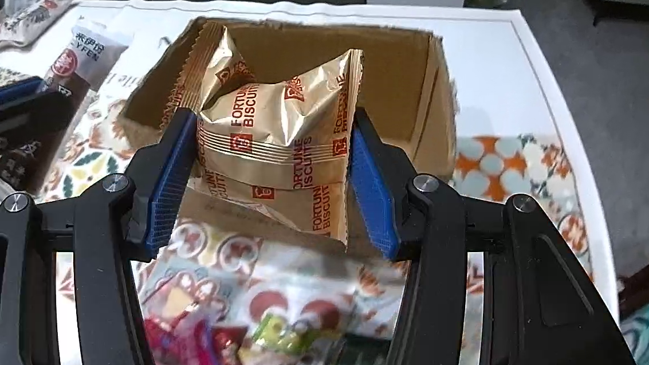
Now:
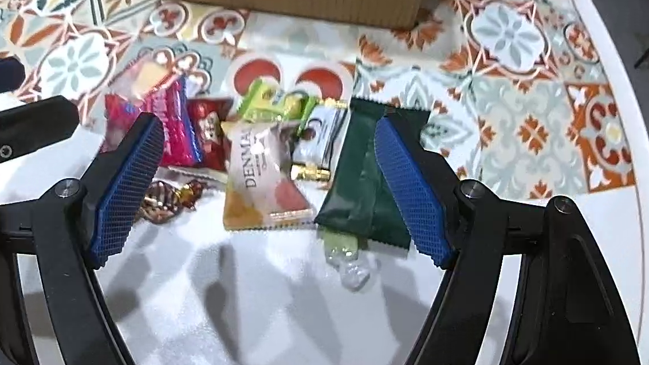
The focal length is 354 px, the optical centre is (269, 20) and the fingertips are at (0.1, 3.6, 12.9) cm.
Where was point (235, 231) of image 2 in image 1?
out of view
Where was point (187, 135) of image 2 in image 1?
[212, 364]
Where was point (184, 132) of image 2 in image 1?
[209, 362]
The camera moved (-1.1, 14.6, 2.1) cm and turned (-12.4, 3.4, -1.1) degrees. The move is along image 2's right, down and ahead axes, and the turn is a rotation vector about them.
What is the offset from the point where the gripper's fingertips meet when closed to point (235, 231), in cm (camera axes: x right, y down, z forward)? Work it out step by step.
Match in image 1: out of view, so can't triangulate
Depth ≈ 17.2 cm
Right of the camera ≈ -1.9 cm
Down from the camera ≈ 11.8 cm
From the fingertips = (right, down, depth) - fingertips = (-1.9, 11.8, 17.2) - (0.1, 3.6, 12.9) = (-2.0, 8.2, 4.3) cm
If I closed now, would that point be between the fingertips? no
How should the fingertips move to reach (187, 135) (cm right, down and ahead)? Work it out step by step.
Match in image 1: (212, 364)
Lens distortion: too large to triangulate
Depth ≈ 18.8 cm
Right of the camera ≈ -4.6 cm
Down from the camera ≈ 6.5 cm
From the fingertips = (right, down, depth) - fingertips = (-4.6, 6.5, 18.8) - (0.1, 3.6, 12.9) = (-4.7, 2.9, 5.9) cm
If I closed now, would that point be between the fingertips? no
